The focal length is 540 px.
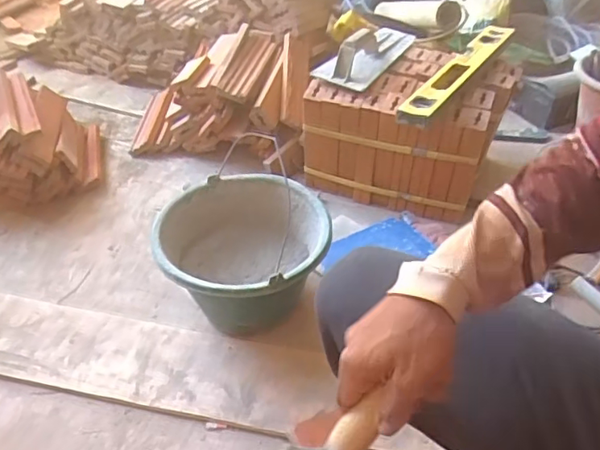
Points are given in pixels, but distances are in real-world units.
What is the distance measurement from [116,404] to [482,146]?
2.451 feet

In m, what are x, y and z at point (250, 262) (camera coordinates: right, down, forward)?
(-0.085, 0.065, 0.918)

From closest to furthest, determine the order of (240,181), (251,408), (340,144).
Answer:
(251,408) → (240,181) → (340,144)

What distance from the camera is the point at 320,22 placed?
1.401 metres

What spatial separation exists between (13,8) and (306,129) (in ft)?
4.638

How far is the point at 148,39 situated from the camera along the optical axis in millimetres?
1444

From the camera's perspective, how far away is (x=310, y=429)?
709 millimetres

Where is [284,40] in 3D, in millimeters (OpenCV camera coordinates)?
(-35, -434, 1288)

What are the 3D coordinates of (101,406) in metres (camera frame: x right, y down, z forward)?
(-0.297, 0.272, 0.801)

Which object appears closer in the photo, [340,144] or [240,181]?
[240,181]

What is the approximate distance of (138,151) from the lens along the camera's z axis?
50.71 inches

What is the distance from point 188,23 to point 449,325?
1.243 metres

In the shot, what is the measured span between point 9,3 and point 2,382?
5.074 feet

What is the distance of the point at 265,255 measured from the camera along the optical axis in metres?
0.923

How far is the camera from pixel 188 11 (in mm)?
1394

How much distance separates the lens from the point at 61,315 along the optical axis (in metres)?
0.926

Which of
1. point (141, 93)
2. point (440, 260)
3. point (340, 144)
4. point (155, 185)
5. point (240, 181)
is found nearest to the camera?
point (440, 260)

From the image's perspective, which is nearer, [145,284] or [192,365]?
[192,365]

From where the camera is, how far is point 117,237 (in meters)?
1.075

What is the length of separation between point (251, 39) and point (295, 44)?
0.335 feet

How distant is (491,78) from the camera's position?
3.421ft

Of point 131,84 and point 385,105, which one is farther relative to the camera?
point 131,84

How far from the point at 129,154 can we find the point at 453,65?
75.9 centimetres
